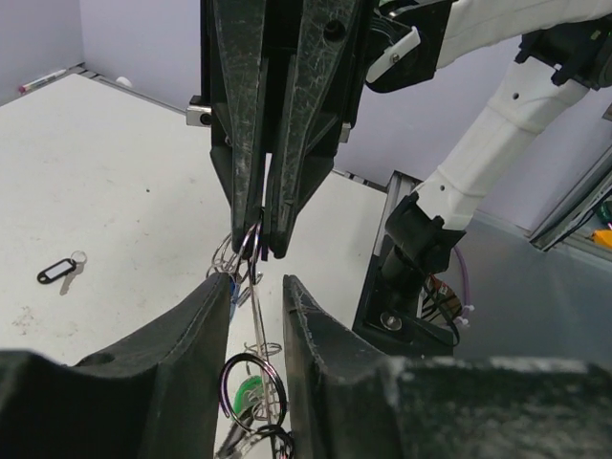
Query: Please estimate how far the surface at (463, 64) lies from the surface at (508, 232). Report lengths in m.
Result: 0.328 metres.
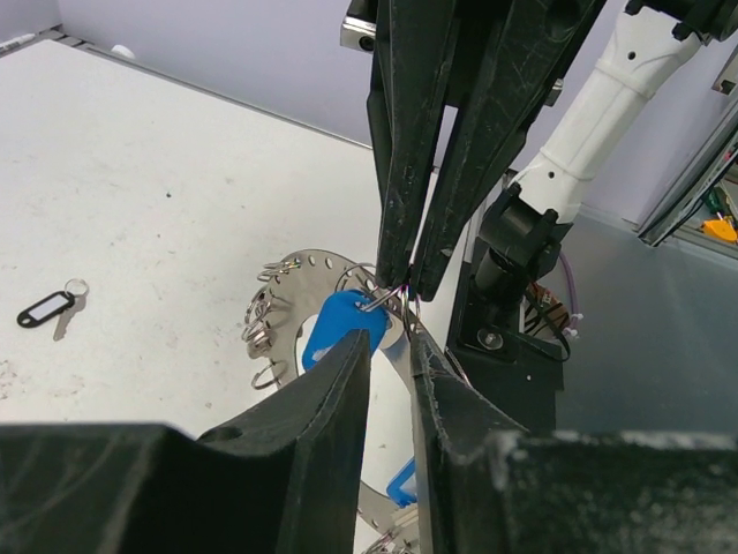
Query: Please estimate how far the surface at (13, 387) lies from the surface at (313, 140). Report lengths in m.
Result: 0.505 metres.
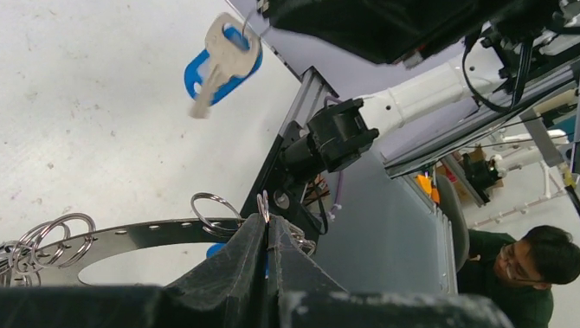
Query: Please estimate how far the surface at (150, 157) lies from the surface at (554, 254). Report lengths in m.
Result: 1.385 metres.
